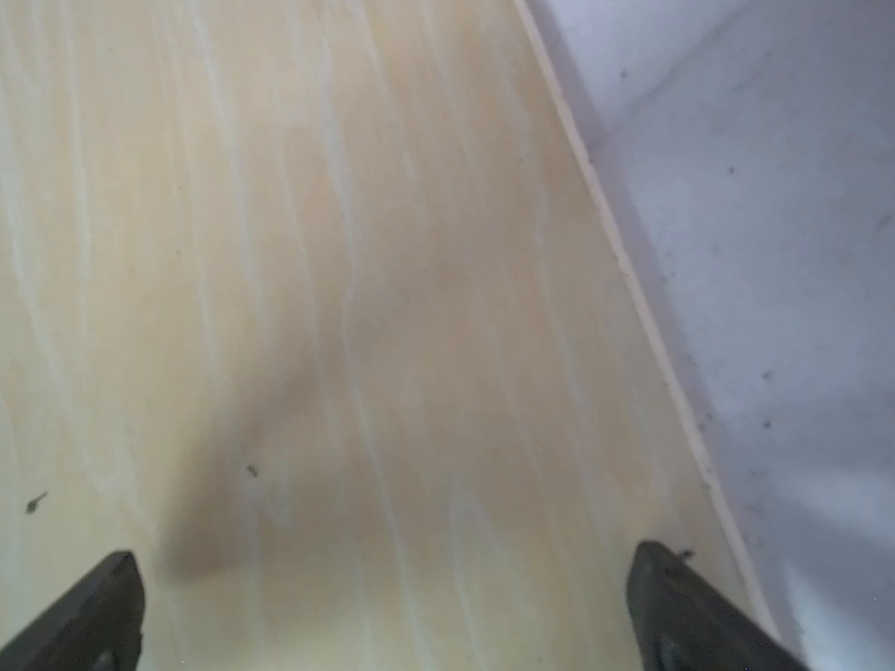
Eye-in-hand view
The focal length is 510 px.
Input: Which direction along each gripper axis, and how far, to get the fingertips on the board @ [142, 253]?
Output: 5.3 centimeters to the left; 4.4 centimeters up; 4.0 centimeters forward.
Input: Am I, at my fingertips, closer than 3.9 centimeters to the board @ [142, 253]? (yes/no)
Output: No.
